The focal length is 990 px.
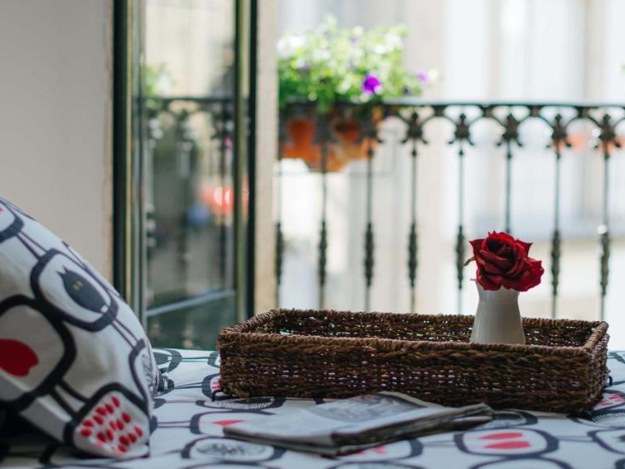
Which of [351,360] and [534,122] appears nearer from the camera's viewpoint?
[351,360]

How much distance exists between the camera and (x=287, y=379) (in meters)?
1.55

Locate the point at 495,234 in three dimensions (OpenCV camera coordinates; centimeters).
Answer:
(29, 0, 159)

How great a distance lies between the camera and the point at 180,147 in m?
3.26

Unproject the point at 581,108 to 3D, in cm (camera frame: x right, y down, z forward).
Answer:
(94, -44, 346)

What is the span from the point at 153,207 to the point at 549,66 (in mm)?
6134

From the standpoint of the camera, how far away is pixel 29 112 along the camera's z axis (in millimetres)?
2878

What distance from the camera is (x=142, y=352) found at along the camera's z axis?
1419mm

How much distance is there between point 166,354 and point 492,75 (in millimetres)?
6915

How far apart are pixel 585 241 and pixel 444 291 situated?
63.3 inches

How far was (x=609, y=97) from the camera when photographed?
873 cm

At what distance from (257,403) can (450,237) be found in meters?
7.18

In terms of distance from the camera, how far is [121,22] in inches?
113

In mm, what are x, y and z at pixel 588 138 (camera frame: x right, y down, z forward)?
(2374, -828, 8551)

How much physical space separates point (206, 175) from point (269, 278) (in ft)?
1.64

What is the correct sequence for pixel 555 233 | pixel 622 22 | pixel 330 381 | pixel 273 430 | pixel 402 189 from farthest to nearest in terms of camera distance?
1. pixel 622 22
2. pixel 402 189
3. pixel 555 233
4. pixel 330 381
5. pixel 273 430

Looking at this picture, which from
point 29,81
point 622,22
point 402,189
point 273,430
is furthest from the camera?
point 622,22

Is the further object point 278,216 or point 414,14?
point 414,14

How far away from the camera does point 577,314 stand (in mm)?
8462

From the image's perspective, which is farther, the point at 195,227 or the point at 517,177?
the point at 517,177

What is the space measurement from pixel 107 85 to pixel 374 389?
166 cm

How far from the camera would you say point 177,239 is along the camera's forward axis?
128 inches

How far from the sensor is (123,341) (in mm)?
1366
